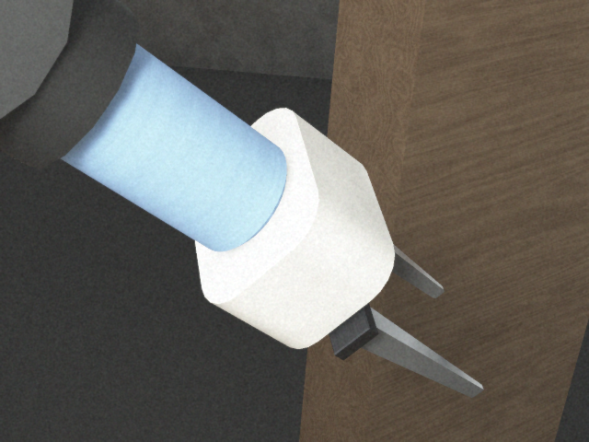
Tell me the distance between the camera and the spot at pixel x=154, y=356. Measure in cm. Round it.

~197 cm

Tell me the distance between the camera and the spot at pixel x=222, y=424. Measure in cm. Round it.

~183 cm

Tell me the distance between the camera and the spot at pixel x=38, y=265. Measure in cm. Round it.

~221 cm

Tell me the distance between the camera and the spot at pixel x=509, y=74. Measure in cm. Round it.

~114 cm

